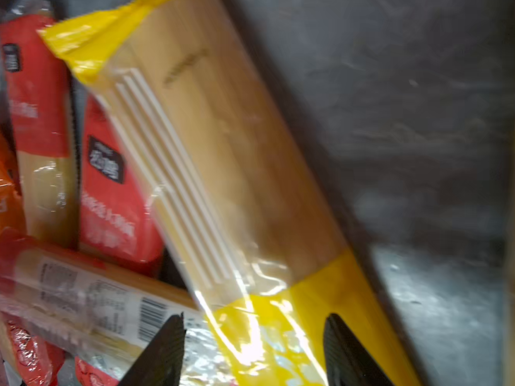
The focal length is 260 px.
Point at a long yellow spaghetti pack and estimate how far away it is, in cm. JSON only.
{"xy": [224, 182], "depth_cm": 11.9}
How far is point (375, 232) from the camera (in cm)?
11.9
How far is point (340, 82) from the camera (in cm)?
11.5
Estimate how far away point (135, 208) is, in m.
0.18
